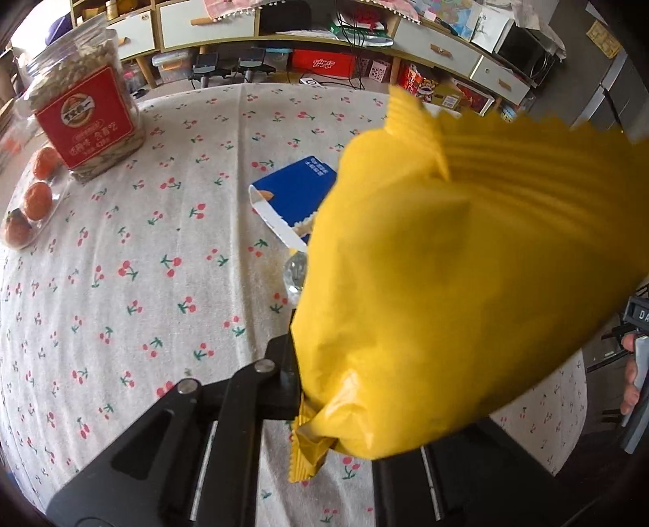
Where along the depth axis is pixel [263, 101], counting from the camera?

About 230mm.

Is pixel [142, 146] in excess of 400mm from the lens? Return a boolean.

False

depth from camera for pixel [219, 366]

About 124mm.

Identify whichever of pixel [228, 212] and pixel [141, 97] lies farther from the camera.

Pixel [141, 97].

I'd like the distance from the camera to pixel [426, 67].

About 852mm.

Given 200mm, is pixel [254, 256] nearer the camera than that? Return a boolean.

True

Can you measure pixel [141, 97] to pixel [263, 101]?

About 969mm.

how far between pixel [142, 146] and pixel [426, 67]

About 1259mm.

